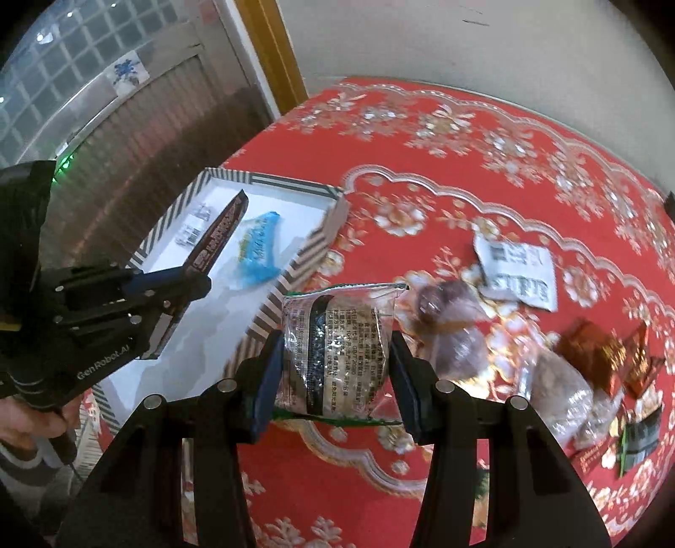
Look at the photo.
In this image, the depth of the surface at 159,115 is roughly 38.2 centimeters.
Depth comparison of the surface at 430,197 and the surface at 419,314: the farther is the surface at 430,197.
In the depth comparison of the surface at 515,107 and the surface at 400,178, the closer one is the surface at 400,178.
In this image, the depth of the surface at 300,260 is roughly 20.6 centimeters.
